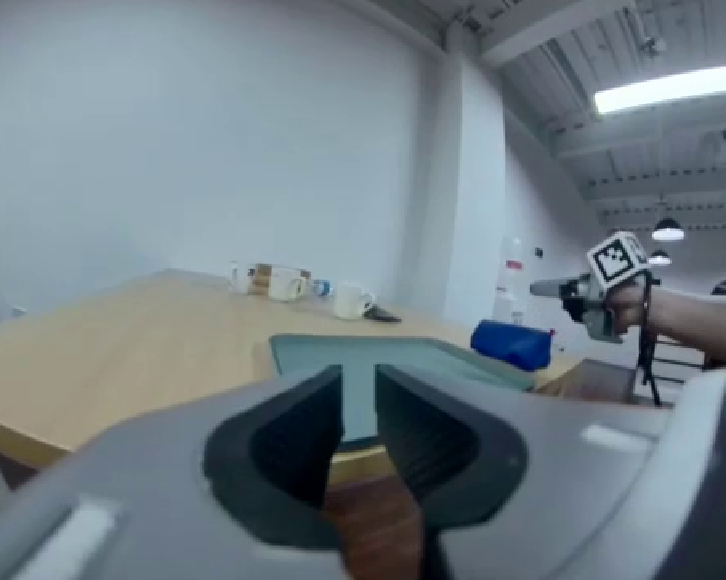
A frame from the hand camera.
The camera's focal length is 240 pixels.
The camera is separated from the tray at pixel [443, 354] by 449 millimeters.
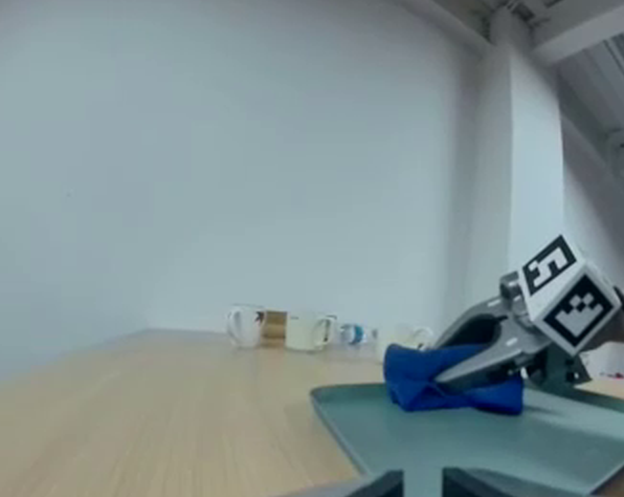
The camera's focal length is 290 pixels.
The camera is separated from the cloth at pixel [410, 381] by 249 millimeters.
